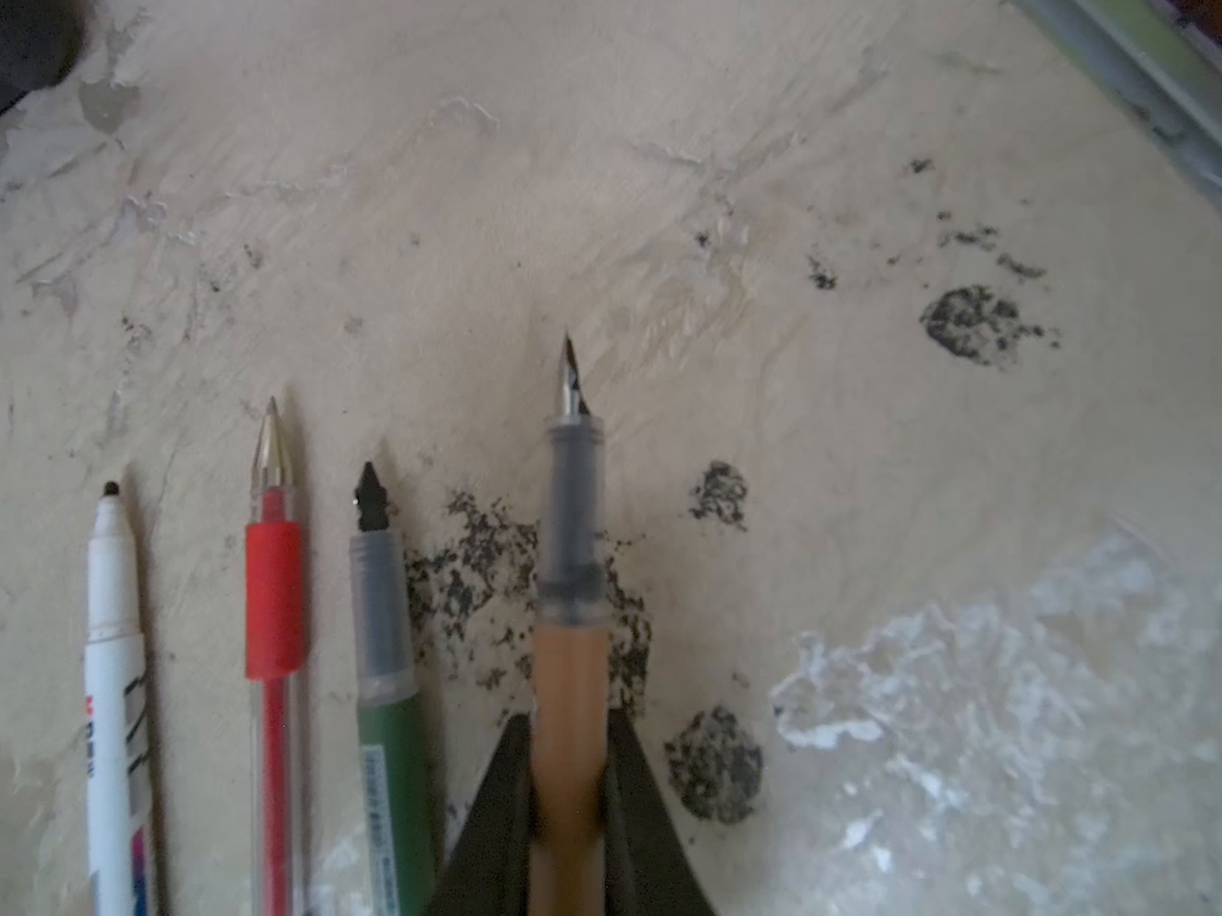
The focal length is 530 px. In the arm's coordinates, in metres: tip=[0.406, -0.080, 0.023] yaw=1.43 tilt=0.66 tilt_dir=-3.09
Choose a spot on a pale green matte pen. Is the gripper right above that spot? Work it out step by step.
Pale green matte pen: at (392, 738)
Spot straight below the gripper: (561, 747)
Offset right in the picture ≈ -0.032 m
Offset up in the picture ≈ -0.001 m
Picture right, in the arm's axes = (cos(yaw), sin(yaw)) = (cos(1.43), sin(1.43)) = (0.140, 0.990)
Picture up, in the arm's axes = (-sin(yaw), cos(yaw)) = (-0.990, 0.140)
Move = offset right × picture right + offset up × picture up = -0.032 × (0.140, 0.990) + (-0.001) × (-0.990, 0.140) = (-0.003, -0.032) m
Target = tip + move = (0.406, -0.080) + (-0.003, -0.032) = (0.403, -0.112) m
Length of the move = √((-0.003)² + (-0.032)²) = 0.032 m
Lined up (within 0.02 m)? 0.032 ≥ 0.02, so no
